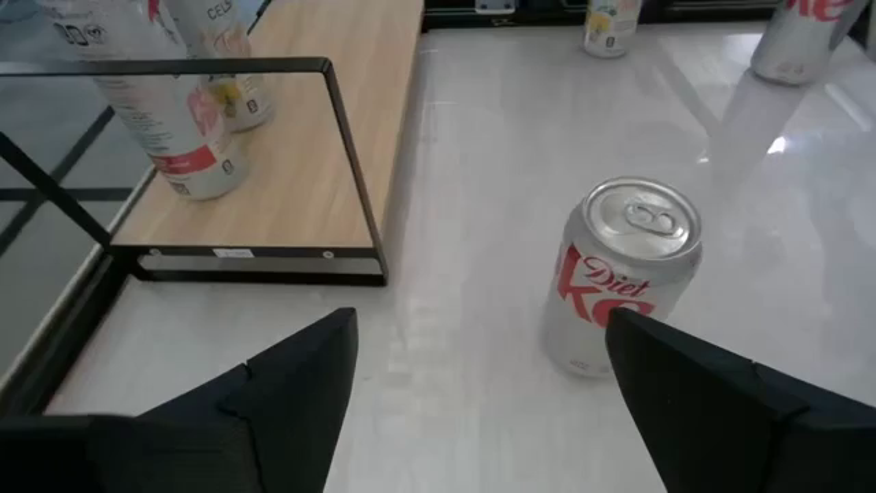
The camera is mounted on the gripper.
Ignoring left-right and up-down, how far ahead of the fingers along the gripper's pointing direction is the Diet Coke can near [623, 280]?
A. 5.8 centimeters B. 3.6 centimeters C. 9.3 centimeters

C. 9.3 centimeters

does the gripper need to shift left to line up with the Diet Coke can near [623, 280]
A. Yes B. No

B. No

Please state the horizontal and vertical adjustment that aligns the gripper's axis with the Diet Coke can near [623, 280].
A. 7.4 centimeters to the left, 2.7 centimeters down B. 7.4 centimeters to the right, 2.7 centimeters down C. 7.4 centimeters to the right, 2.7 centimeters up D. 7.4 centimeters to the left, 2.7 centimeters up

B. 7.4 centimeters to the right, 2.7 centimeters down

